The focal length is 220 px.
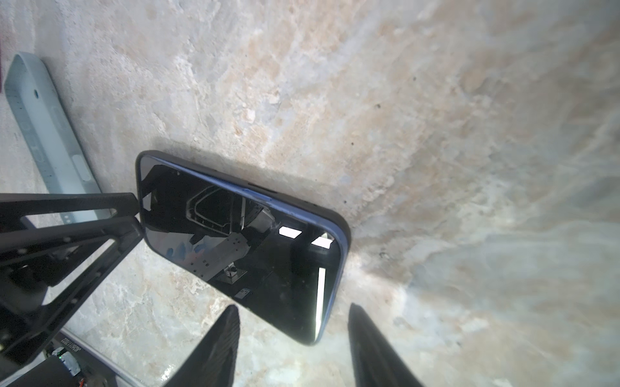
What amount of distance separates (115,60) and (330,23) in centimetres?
15.1

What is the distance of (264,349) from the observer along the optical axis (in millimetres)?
161

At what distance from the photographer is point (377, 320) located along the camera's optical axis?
11.8cm

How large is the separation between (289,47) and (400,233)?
3.84 inches

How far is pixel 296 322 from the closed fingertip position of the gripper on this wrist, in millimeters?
40

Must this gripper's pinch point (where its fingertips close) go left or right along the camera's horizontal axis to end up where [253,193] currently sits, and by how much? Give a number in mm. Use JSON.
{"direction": "left", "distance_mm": 21}

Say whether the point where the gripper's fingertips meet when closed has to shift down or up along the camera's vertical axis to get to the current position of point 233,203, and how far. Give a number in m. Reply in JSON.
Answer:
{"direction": "up", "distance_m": 0.045}

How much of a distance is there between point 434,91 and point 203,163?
128 millimetres

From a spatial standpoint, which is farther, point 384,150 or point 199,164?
point 199,164

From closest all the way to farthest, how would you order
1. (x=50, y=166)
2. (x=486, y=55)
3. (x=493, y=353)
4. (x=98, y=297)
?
(x=486, y=55) < (x=493, y=353) < (x=50, y=166) < (x=98, y=297)

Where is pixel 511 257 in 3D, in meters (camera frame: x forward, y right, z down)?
(0.087, 0.088, 0.024)

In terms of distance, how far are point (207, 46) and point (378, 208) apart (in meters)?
0.121

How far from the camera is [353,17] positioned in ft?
0.292

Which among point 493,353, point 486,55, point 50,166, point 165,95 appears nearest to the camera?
point 486,55

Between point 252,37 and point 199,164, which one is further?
point 199,164

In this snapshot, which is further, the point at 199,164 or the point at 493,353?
the point at 199,164

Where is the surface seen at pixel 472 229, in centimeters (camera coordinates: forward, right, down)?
(9.0, 7.4, 1.4)

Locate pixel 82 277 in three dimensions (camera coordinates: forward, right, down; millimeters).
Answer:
(124, -121, 45)

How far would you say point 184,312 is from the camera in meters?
0.192

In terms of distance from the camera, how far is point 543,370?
9.2 centimetres

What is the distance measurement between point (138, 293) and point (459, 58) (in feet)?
0.954

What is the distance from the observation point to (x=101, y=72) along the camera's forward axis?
0.521 ft

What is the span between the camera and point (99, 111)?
171 millimetres

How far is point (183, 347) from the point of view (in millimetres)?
206

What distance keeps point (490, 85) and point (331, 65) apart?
0.196 feet

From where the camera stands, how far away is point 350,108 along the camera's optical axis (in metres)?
0.098

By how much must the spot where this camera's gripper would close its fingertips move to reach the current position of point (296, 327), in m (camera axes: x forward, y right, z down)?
(0.035, 0.003, 0.024)
